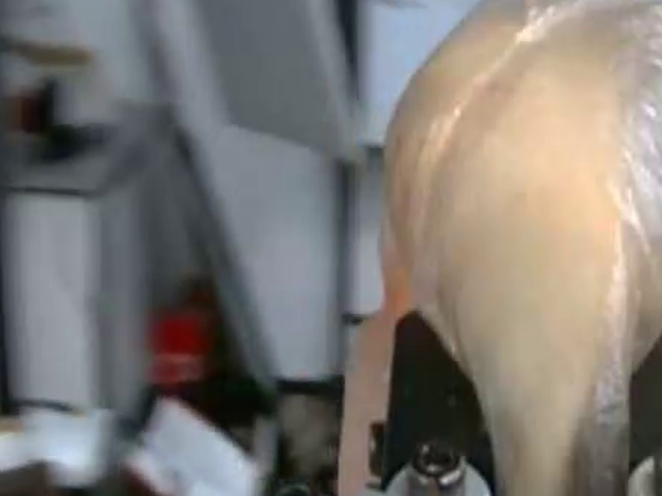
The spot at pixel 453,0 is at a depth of 8.5 feet.
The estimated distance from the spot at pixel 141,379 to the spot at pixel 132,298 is 0.9 feet.
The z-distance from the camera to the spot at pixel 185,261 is 9.2 feet.
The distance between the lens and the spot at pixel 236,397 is 8.5 feet.
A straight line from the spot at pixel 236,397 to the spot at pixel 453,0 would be 4.3 feet long.
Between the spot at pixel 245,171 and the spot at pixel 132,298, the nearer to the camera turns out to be the spot at pixel 132,298.
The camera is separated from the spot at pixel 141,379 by 8.2 feet.
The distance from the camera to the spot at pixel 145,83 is 8.7 feet.
